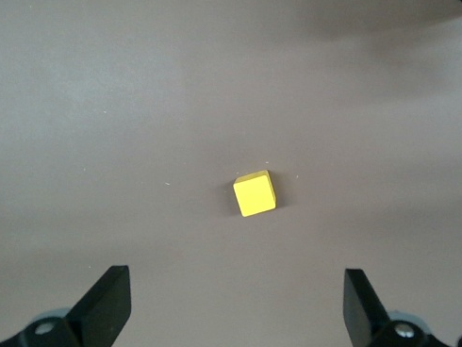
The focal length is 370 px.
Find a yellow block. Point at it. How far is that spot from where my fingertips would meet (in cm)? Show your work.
Where the fingertips would meet: at (240, 277), depth ~ 16.4 cm
Yellow block: at (255, 192), depth ~ 50.4 cm
Ahead = object depth - fingertip depth = 50.4 - 16.4 = 34.0 cm
Right of the fingertips ~ -0.2 cm
Down from the fingertips ~ 0.6 cm
Total distance = sqrt(ahead**2 + right**2 + down**2) = sqrt(34.0**2 + (-0.2)**2 + 0.6**2) = 34.0 cm
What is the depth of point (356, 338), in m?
0.127
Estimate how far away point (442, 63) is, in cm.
52.5
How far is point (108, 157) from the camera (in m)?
0.558
